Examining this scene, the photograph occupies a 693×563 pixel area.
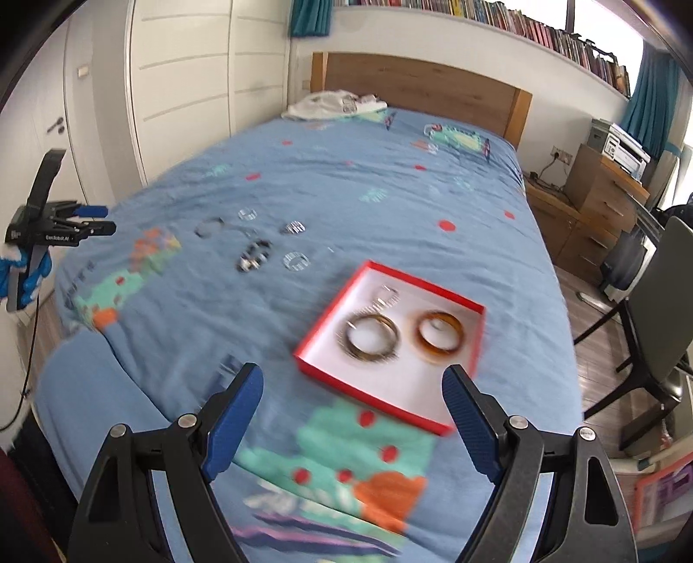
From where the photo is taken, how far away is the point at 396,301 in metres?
0.42

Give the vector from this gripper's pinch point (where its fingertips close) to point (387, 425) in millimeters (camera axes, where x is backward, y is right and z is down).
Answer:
(-151, 38, 113)

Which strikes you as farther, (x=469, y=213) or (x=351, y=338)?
(x=469, y=213)

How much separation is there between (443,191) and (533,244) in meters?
0.32

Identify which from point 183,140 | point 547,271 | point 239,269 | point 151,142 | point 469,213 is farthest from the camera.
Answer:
point 183,140

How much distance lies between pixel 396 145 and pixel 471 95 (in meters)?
0.89

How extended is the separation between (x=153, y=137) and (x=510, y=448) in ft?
5.23

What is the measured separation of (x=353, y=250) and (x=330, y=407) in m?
0.29

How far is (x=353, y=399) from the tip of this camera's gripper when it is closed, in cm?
19.1

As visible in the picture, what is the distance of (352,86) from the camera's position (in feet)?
4.87

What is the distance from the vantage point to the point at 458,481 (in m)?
0.23

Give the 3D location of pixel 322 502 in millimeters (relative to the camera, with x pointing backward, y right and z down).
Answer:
(-221, -33, 222)

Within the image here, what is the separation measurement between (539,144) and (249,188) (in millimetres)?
1849

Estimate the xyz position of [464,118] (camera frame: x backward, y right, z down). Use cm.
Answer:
(-136.5, 73.6, -117.1)

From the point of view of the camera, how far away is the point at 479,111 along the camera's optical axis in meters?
1.29

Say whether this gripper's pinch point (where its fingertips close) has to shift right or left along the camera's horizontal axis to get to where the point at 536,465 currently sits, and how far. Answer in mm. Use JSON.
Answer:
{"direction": "right", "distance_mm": 49}

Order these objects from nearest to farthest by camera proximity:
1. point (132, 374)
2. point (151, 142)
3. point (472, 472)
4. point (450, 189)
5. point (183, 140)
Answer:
point (472, 472)
point (132, 374)
point (450, 189)
point (151, 142)
point (183, 140)

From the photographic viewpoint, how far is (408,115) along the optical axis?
1268mm

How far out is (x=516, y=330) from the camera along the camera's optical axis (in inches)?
15.09

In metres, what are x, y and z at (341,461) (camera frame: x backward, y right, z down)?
(-0.253, -0.012, 0.183)

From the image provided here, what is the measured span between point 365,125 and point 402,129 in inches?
7.77

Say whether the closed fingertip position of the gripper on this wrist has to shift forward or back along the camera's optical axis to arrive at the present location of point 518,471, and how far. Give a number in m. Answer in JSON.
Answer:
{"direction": "back", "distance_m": 0.081}

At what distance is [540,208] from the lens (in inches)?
49.66

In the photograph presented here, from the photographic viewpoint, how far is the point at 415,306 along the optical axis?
41.1 cm

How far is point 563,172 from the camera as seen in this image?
1311mm

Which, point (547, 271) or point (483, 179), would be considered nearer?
point (547, 271)

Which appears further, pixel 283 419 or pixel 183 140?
pixel 183 140
